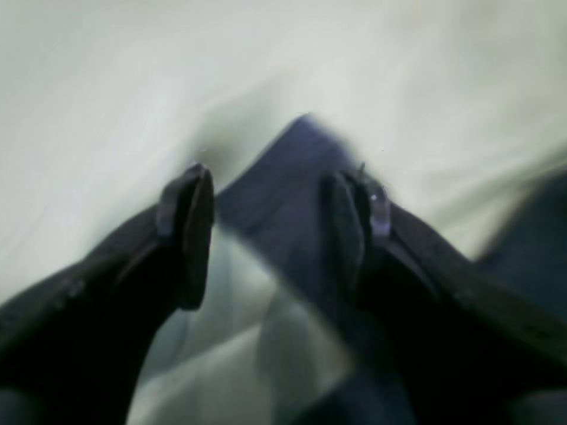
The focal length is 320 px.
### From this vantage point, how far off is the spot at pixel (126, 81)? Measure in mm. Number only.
144

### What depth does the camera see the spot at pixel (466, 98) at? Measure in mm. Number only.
173

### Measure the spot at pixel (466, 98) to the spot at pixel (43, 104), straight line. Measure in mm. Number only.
205

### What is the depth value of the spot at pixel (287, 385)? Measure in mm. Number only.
130

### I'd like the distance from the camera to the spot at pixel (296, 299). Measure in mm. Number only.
135

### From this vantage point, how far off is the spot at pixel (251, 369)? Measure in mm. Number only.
129

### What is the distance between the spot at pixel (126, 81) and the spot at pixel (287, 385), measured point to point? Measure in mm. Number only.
150

